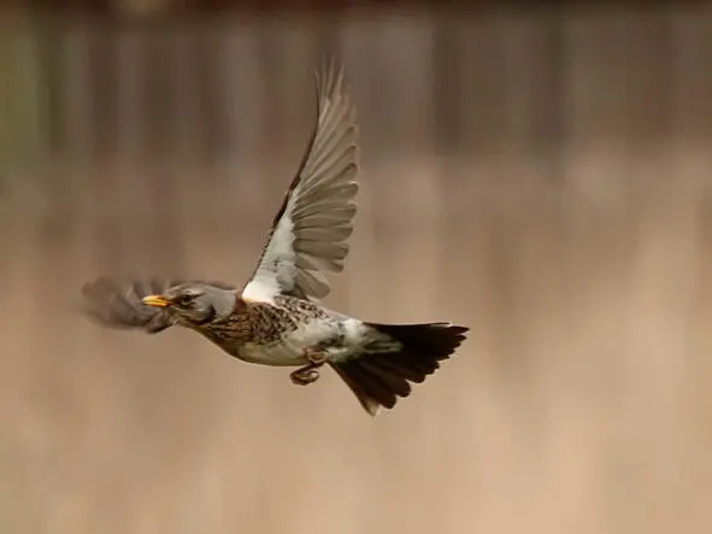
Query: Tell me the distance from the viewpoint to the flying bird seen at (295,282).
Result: 115.0 cm
